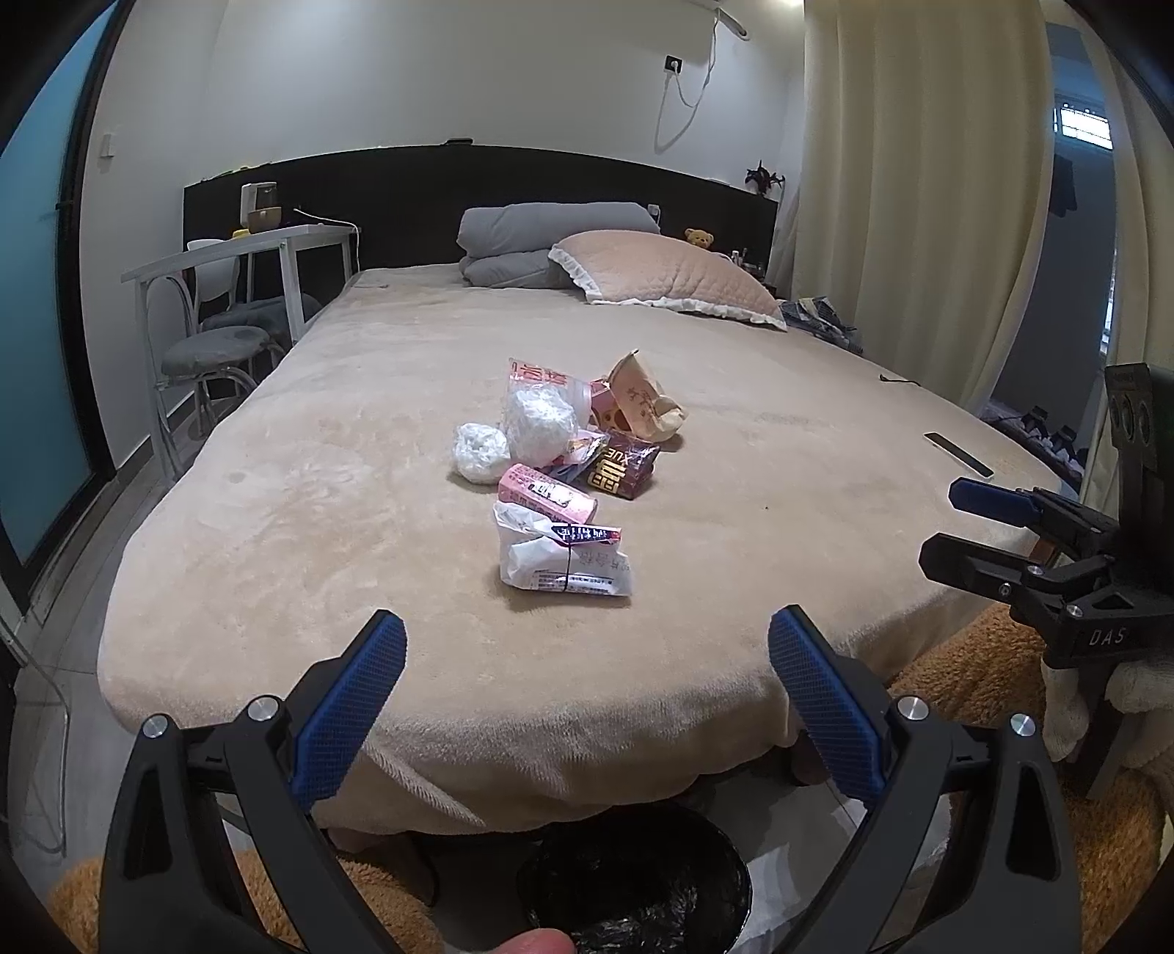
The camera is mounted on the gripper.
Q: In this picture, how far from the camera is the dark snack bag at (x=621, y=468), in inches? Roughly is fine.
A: 14 in
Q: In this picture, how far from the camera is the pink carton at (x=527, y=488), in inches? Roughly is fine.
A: 11 in
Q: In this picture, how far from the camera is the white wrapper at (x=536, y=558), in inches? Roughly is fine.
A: 9 in
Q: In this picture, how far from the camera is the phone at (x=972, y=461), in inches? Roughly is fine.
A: 22 in
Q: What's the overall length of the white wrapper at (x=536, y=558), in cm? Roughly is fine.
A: 7 cm
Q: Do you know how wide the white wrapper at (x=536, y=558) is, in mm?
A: 38 mm
